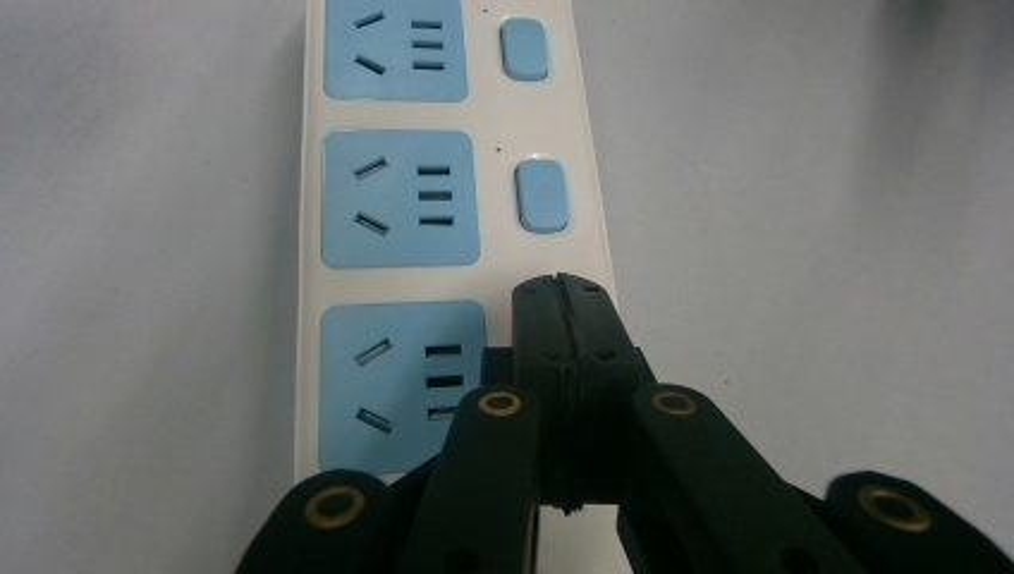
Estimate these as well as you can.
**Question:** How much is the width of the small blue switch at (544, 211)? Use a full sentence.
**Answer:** From the image, the width of the small blue switch at (544, 211) is estimated at 1.1 centimeters.

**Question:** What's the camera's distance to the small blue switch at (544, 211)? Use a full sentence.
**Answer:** The camera sees the small blue switch at (544, 211) at a depth of 11.9 centimeters.

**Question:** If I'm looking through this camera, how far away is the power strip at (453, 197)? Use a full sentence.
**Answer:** Looking through the camera, the power strip at (453, 197) is about 11.7 centimeters away.

